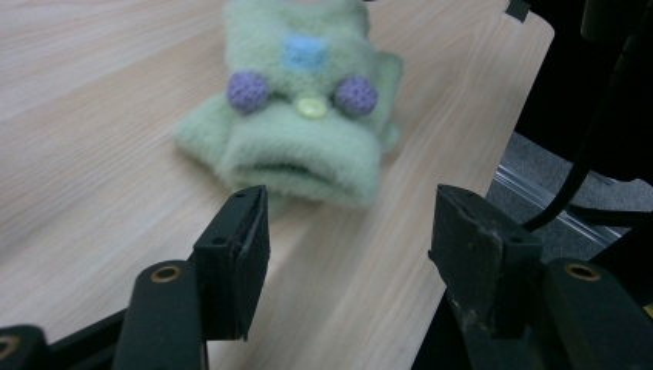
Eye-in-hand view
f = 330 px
Q: From the camera's point of view, which is nearer: the point at column 202, row 84 or the point at column 336, row 164?
A: The point at column 336, row 164.
Q: Does the point at column 521, row 262 lie beyond 0.2 meters of the camera? Return a boolean.
A: False
Q: How far into the scene is the point at column 140, row 117, counting from the camera? Give it in metres. A rough figure will do.
A: 0.16 meters.
Q: Which is farther away in this picture, the point at column 533, row 161 or the point at column 274, row 161?
A: The point at column 533, row 161.
Q: depth from camera for the point at column 450, row 225
Give it in metres. A rough figure will do.
A: 0.09 meters.
